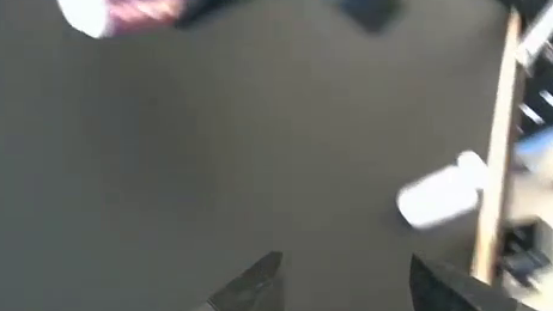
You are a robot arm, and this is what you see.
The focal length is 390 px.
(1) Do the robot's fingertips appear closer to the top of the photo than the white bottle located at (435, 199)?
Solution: No.
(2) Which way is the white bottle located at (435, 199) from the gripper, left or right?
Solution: Right!
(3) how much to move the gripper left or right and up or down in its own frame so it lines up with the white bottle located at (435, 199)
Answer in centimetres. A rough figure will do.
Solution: Right: 9 cm and down: 5 cm.
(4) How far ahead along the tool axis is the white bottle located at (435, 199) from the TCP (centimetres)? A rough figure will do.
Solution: About 21 cm.
